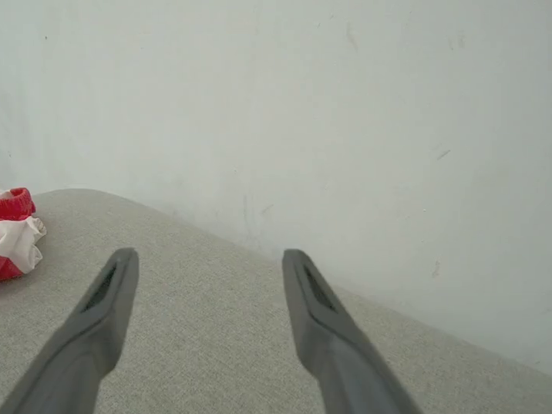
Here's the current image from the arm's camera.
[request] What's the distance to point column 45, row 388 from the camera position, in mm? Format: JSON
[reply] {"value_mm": 58}
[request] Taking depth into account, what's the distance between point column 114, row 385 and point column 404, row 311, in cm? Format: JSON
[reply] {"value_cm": 37.8}
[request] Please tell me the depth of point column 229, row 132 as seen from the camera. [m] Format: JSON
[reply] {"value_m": 0.563}
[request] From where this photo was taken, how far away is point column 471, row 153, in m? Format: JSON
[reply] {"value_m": 0.407}
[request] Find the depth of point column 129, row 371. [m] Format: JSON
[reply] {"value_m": 0.230}
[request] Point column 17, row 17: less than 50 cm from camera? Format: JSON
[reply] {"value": false}
